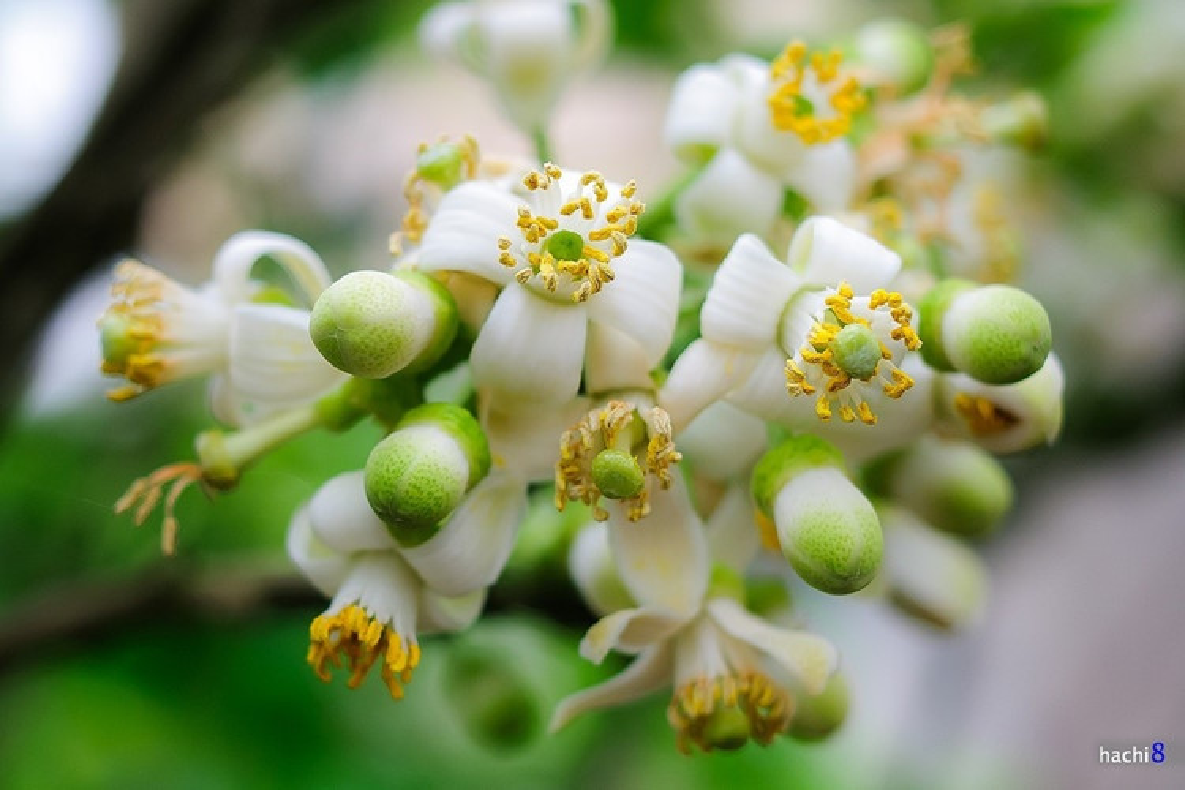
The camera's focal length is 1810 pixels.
For the white flower at pixel column 697, row 639, the width is 3 cm.
In the depth comparison of the unopened bud at pixel column 383, row 323 and the white flower at pixel column 697, row 639, the closer one is the unopened bud.
The breadth of the green flower bud at pixel column 819, row 515 is about 1 cm.
The straight-line distance between the green flower bud at pixel column 819, row 515 and the ring of stamens at pixel column 561, row 231 is 4 cm.
To fit around the unopened bud at pixel column 383, row 323, the fingers should spread 1 cm.
Based on the photo, the length of the green flower bud at pixel column 819, row 515 is estimated at 2 cm.
From the viewpoint of this photo, the green flower bud at pixel column 819, row 515 is 20 cm away.
